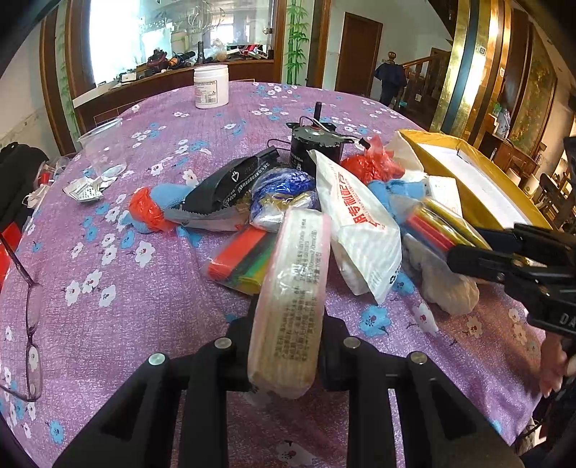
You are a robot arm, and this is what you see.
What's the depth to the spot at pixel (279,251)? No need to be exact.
0.09 meters
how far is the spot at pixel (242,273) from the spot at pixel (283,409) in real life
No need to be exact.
0.09 meters
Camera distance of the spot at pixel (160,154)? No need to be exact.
0.29 meters
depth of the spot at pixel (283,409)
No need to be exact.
0.10 meters
